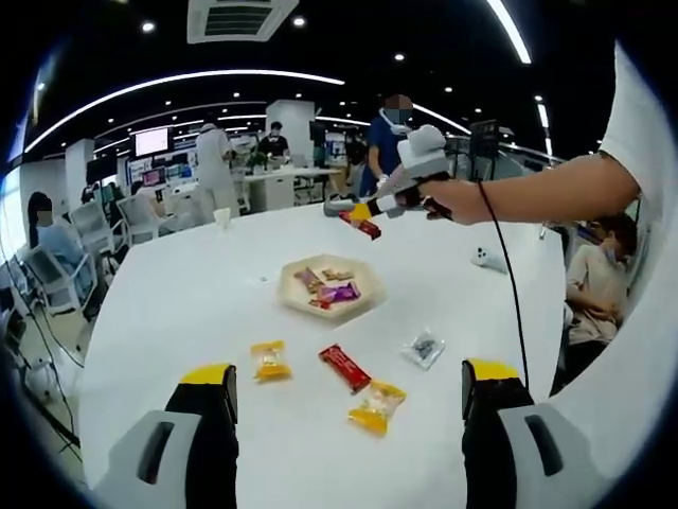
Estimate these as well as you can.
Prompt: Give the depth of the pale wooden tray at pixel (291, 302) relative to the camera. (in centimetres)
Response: Depth: 40.1 centimetres.

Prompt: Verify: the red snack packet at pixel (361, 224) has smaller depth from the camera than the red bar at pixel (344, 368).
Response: Nope.

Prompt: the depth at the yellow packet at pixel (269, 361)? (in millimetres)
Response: I'd estimate 279 millimetres.

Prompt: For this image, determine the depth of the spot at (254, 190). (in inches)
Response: It's 108.3 inches away.

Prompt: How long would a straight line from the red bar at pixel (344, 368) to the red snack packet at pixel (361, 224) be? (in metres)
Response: About 0.237 metres.

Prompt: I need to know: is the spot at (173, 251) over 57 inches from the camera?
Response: Nope.

